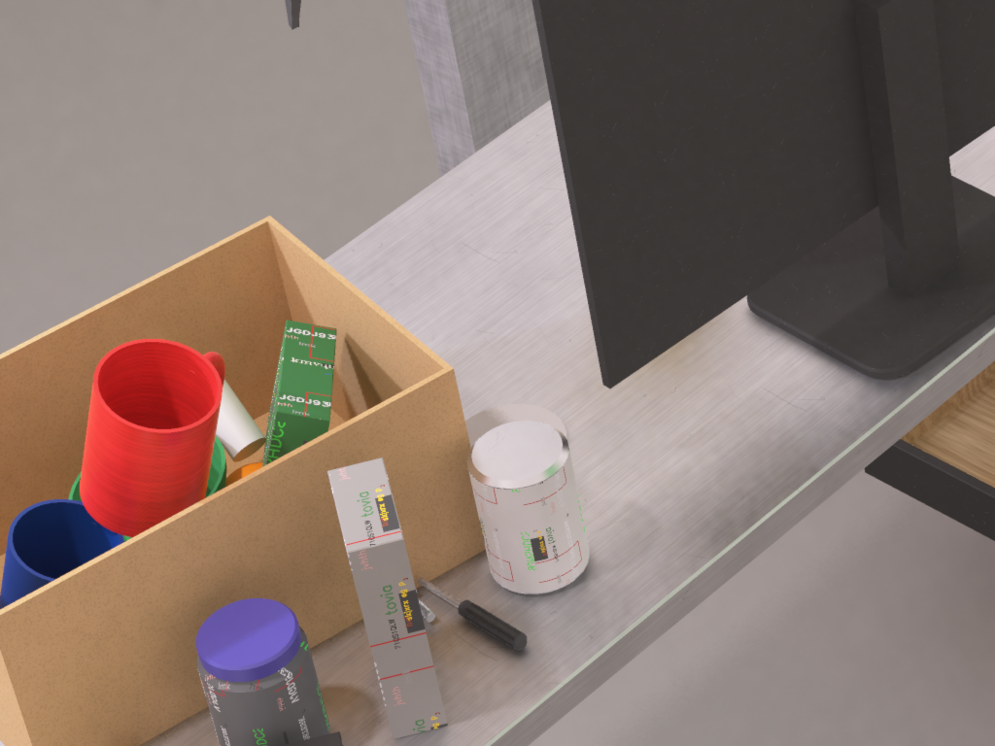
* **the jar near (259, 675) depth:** 2.5 m
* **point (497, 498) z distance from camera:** 2.6 m
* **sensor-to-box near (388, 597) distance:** 2.5 m
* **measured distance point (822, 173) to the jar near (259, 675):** 0.6 m
